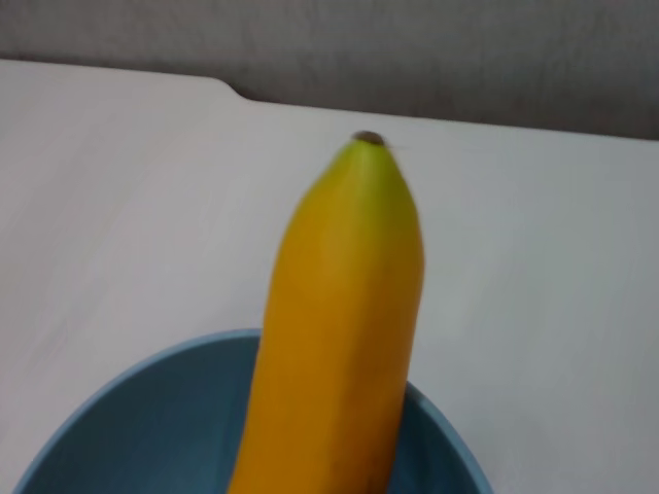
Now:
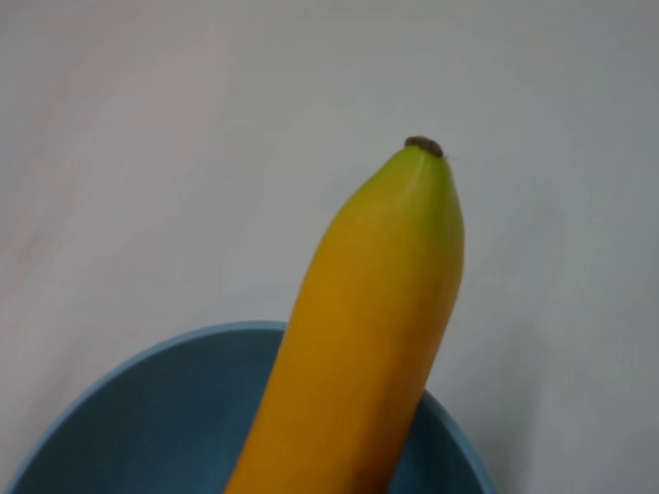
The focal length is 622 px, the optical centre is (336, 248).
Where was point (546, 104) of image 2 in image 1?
[571, 311]
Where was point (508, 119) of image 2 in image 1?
[534, 319]
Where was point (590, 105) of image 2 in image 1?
[613, 322]
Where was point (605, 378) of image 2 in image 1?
out of view
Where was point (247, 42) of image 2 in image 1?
[294, 182]
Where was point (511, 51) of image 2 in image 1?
[543, 249]
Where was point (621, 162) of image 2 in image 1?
[637, 389]
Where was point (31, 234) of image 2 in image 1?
[57, 339]
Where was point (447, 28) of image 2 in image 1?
[485, 211]
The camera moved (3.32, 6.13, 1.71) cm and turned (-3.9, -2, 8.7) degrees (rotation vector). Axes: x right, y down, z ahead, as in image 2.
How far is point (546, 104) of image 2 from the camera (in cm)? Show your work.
Same point in image 1: (571, 311)
Lens distortion: small
With the camera's turn undone = (571, 311) rotated by (3.9, 2, -8.7) degrees = (599, 231)
Parallax in y = 231 - 104 = 127 px
Pixels from centre = 231 - 248 = -17 px
Depth = (focal length * move down - pixels from centre * move ahead) / parallax = (622 * 6.13 - (-17) * 1.71) / 127 = (3812.86 - (-29.07)) / 127 = 3841.93 / 127 = 30.3 cm
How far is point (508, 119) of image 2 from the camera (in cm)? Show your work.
Same point in image 1: (534, 319)
Lens distortion: small
With the camera's turn undone = (534, 319) rotated by (3.9, 2, -8.7) degrees = (563, 245)
Parallax in y = 245 - 119 = 126 px
Pixels from centre = 245 - 248 = -3 px
Depth = (focal length * move down - pixels from centre * move ahead) / parallax = (622 * 6.13 - (-3) * 1.71) / 126 = (3812.86 - (-5.13)) / 126 = 3817.99 / 126 = 30.3 cm
